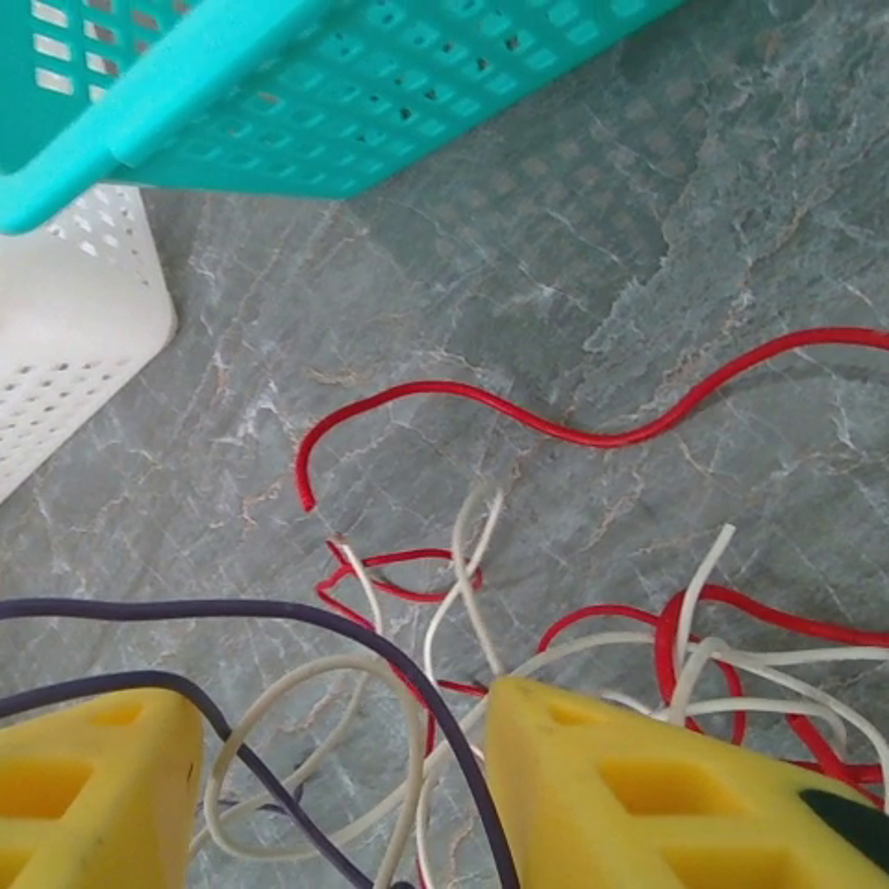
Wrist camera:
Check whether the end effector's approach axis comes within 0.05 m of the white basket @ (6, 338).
Nope

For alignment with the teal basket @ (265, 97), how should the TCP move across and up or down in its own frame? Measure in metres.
The gripper should go 0.016 m to the left and 0.071 m up.

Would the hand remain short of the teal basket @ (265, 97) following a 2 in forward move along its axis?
Yep

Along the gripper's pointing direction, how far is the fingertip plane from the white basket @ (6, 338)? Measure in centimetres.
13.7 cm forward.

